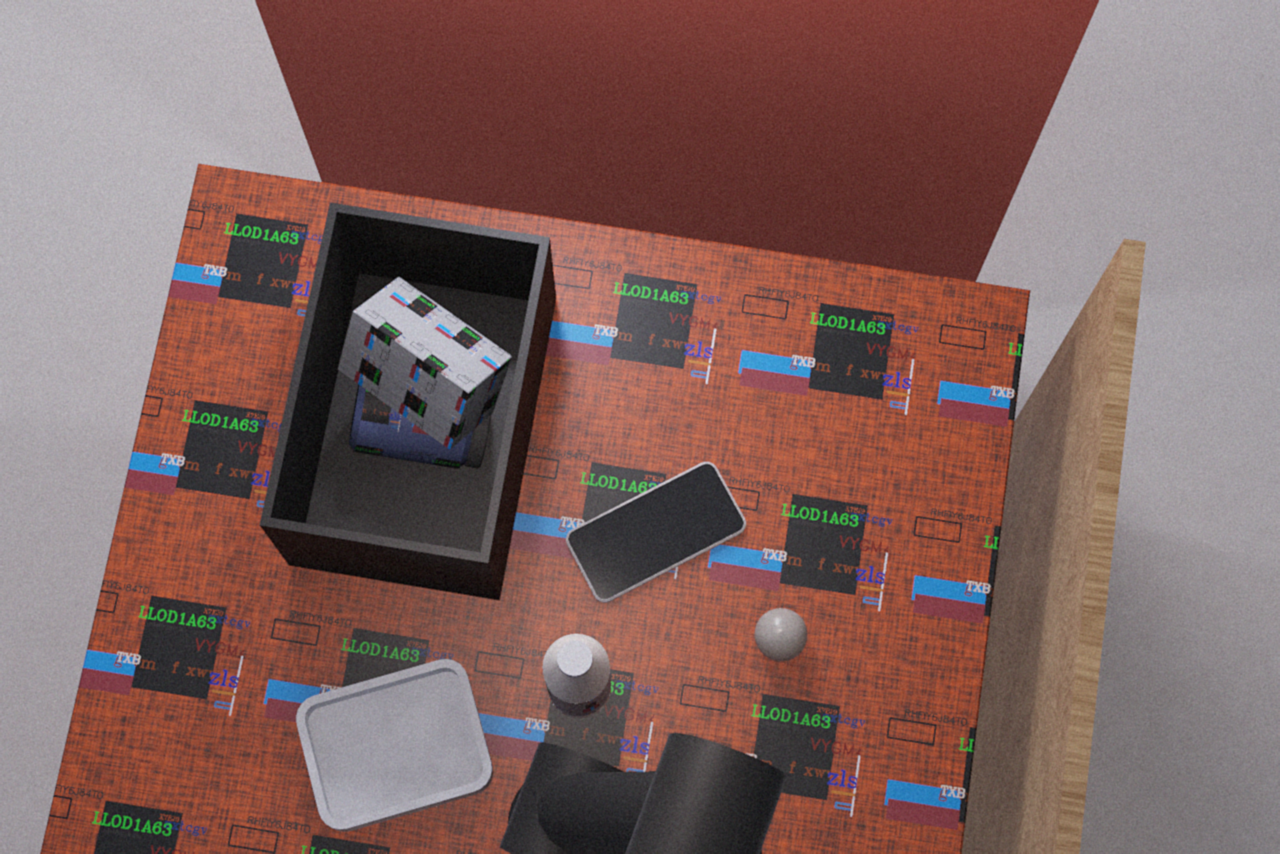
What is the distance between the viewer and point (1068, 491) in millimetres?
2136

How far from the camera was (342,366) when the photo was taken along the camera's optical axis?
80.05 inches

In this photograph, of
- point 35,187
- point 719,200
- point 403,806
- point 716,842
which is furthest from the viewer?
point 35,187

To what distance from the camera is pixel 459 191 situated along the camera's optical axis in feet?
9.298

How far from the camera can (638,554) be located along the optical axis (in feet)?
6.886

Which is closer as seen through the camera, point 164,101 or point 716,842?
point 716,842

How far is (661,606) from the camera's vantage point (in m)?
2.094

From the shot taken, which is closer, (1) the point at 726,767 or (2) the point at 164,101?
(1) the point at 726,767

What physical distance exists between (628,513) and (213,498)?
390 mm

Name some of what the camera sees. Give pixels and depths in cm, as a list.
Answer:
- box (424, 362): 196.9 cm
- tray (394, 745): 205.7 cm

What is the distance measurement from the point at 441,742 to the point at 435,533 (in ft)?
0.641

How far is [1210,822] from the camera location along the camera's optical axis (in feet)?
9.261

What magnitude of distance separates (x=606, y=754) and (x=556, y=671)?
0.491 ft

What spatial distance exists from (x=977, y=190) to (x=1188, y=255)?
58.0 cm

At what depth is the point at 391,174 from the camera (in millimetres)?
2815

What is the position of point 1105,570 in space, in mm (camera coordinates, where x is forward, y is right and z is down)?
(1960, 404, 125)

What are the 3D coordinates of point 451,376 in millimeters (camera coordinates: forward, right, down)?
(1965, -164, -44)

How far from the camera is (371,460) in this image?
83.79 inches
